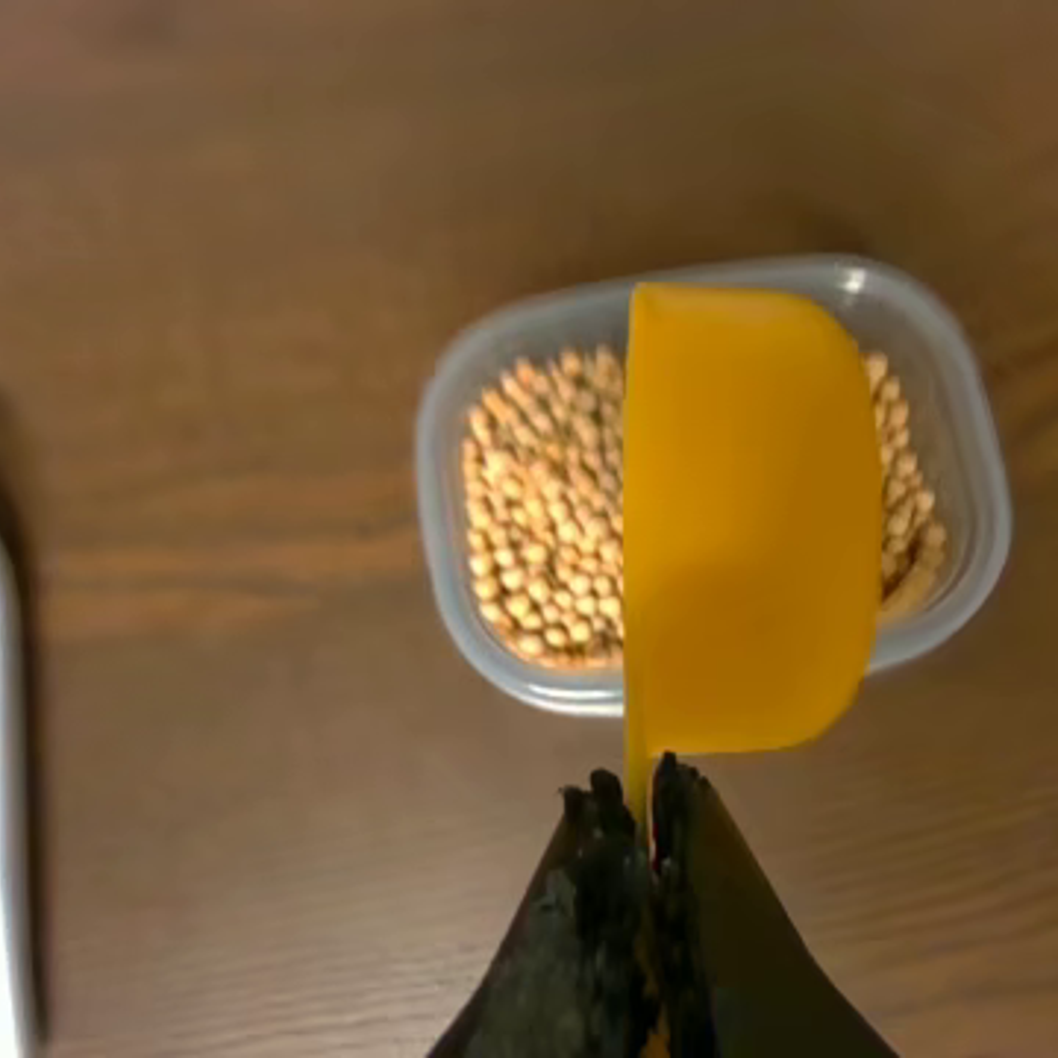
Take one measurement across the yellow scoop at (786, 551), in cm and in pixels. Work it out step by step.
Physical size ≈ 2.8 cm
Endpoints: (624, 551), (877, 551)
Size in pixels = 877 − 624 = 253 px
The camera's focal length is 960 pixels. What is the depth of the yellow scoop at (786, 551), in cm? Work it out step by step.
Depth = focal length × physical size / size in pixels = 960 × 2.8 / 253 = 10.6 cm
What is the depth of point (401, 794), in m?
0.32
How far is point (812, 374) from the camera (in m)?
0.11
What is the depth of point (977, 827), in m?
0.31
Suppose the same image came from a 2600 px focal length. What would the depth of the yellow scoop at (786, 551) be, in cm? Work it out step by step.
Depth = focal length × physical size / size in pixels = 2600 × 2.8 / 253 = 28.8 cm
